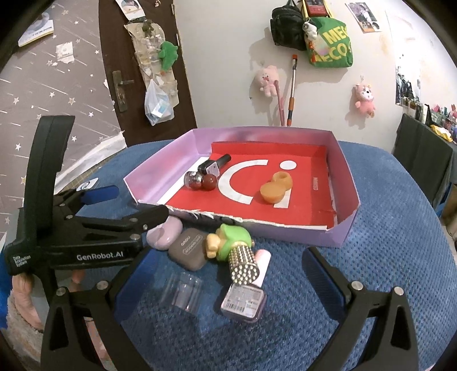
Width across the gold studded cylinder @ [245, 272], please. No need to be exact.

24 millimeters

How far is the gold studded cylinder @ [245, 272] from where the picture was taken? No need to be exact.

142 millimeters

